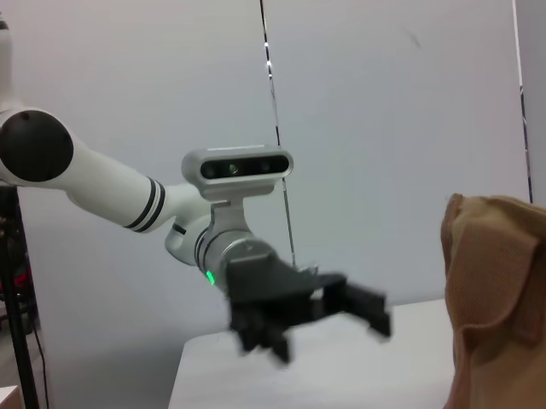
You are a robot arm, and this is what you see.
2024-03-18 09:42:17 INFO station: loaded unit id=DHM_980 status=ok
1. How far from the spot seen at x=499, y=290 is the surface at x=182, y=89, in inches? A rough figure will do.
25
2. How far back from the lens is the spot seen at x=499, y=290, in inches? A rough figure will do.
13
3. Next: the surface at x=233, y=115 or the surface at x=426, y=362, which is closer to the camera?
surface at x=426, y=362
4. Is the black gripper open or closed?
The gripper looks open, with its blurry fingers apart.
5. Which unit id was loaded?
The loaded unit id was DHM_980.
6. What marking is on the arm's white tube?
It has dark bands running around it.
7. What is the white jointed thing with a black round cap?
A robot arm
